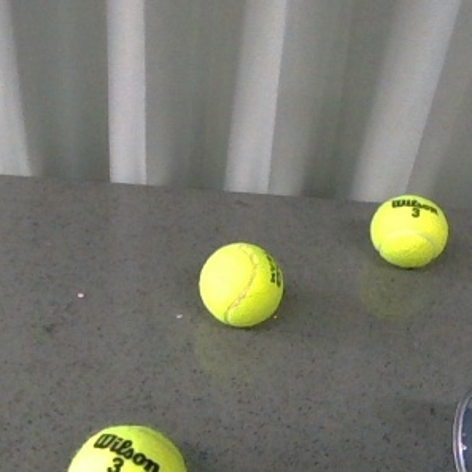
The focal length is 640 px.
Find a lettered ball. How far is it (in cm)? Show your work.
Position in the image: (409, 224)
Edge pixels: (371, 232), (448, 232)
Span in the image = 448 - 371 = 77 px
Real span ≈ 6.8 cm
Distance = focal length * real span / span in the image = 640 * 6.8 / 77 = 56.5 cm
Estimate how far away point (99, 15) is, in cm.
63.0
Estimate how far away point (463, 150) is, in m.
0.69
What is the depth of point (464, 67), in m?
0.63
